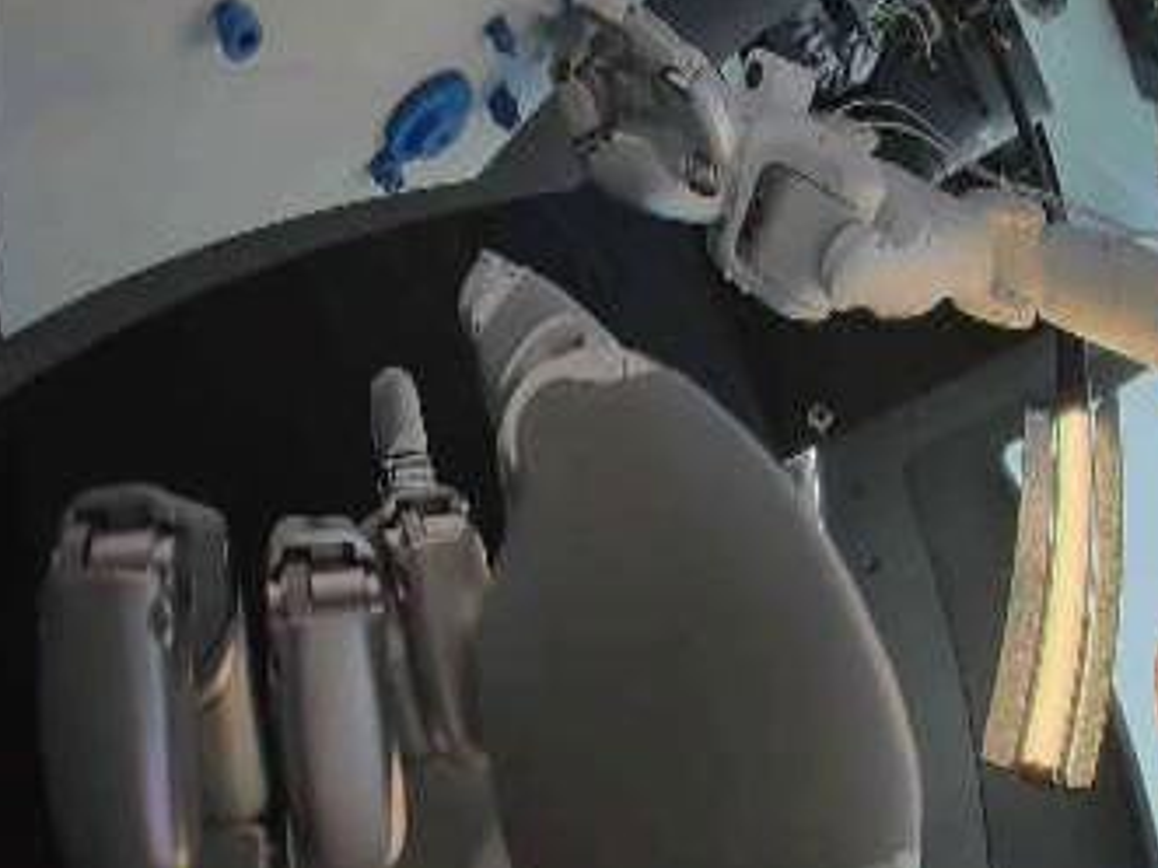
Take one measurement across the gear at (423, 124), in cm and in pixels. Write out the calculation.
Actual size ≈ 8.0 cm
Opposite edges: (370, 178), (467, 81)
Size in the image = √((467 - 370)² + (178 - 81)²) = 137 px
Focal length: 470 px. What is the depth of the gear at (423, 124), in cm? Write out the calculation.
Distance from the camera = focal length × actual size / size in the image = 470 × 8.0 / 137 = 27.4 cm
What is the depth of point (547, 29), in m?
0.260
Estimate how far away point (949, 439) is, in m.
1.678
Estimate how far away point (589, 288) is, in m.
1.399
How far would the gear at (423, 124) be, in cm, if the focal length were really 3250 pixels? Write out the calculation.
Distance from the camera = focal length × actual size / size in the image = 3250 × 8.0 / 137 = 189.8 cm
